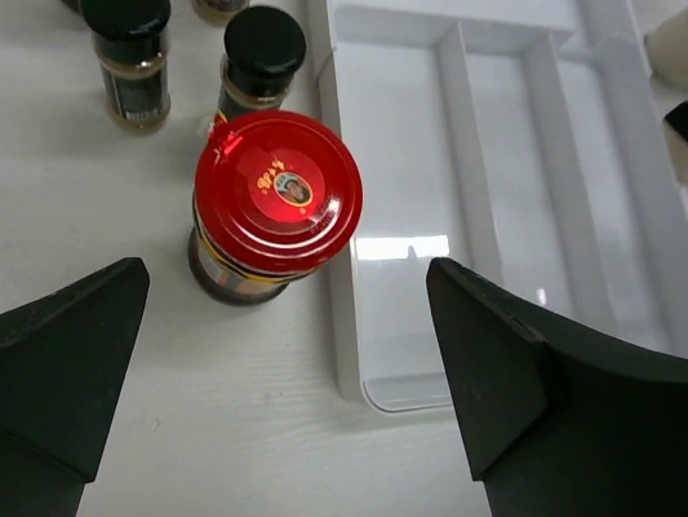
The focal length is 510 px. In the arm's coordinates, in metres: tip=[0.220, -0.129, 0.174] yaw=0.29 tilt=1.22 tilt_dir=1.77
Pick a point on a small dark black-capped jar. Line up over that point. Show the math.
Small dark black-capped jar: at (123, 3)
Spot straight below the gripper: (224, 327)
Gap right in the image ≈ -0.065 m
Gap up in the image ≈ 0.134 m
Image right, in the arm's axes = (cos(yaw), sin(yaw)) = (cos(0.29), sin(0.29)) = (0.958, 0.286)
Image up, in the arm's axes = (-sin(yaw), cos(yaw)) = (-0.286, 0.958)
Move = gap right × image right + gap up × image up = -0.065 × (0.958, 0.286) + 0.134 × (-0.286, 0.958) = (-0.101, 0.110) m
New position = tip + move = (0.220, -0.129) + (-0.101, 0.110) = (0.119, -0.019) m
Distance to move = √((-0.101)² + 0.110²) = 0.149 m
Lined up before moving (within 0.02 m)? 0.149 ≥ 0.02, so no
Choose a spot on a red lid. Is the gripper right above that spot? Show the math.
Red lid: at (278, 180)
Spot straight below the gripper: (224, 327)
Gap right in the image ≈ 0.003 m
Gap up in the image ≈ 0.041 m
Image right, in the arm's axes = (cos(yaw), sin(yaw)) = (cos(0.29), sin(0.29)) = (0.958, 0.286)
Image up, in the arm's axes = (-sin(yaw), cos(yaw)) = (-0.286, 0.958)
Move = gap right × image right + gap up × image up = 0.003 × (0.958, 0.286) + 0.041 × (-0.286, 0.958) = (-0.009, 0.040) m
New position = tip + move = (0.220, -0.129) + (-0.009, 0.040) = (0.211, -0.089) m
Distance to move = √((-0.009)² + 0.040²) = 0.041 m
Lined up (within 0.02 m)? 0.041 ≥ 0.02, so no
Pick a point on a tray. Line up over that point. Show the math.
Tray: at (482, 70)
Spot straight below the gripper: (224, 327)
Gap right in the image ≈ 0.193 m
Gap up in the image ≈ 0.204 m
Image right, in the arm's axes = (cos(yaw), sin(yaw)) = (cos(0.29), sin(0.29)) = (0.958, 0.286)
Image up, in the arm's axes = (-sin(yaw), cos(yaw)) = (-0.286, 0.958)
Move = gap right × image right + gap up × image up = 0.193 × (0.958, 0.286) + 0.204 × (-0.286, 0.958) = (0.127, 0.251) m
New position = tip + move = (0.220, -0.129) + (0.127, 0.251) = (0.347, 0.122) m
Distance to move = √(0.127² + 0.251²) = 0.281 m
Lined up before moving (within 0.02 m)? 0.281 ≥ 0.02, so no
